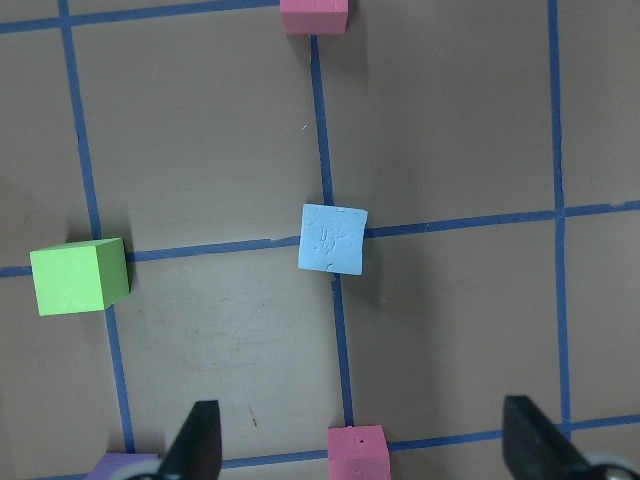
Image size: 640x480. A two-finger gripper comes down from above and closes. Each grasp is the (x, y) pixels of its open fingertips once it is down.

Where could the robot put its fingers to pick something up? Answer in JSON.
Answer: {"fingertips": [[290, 232], [370, 240]]}

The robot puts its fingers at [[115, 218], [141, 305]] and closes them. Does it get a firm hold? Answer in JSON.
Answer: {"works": false, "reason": "slips"}

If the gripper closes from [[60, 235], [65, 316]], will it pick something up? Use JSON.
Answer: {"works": true}

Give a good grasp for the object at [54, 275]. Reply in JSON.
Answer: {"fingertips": [[80, 234], [84, 314]]}

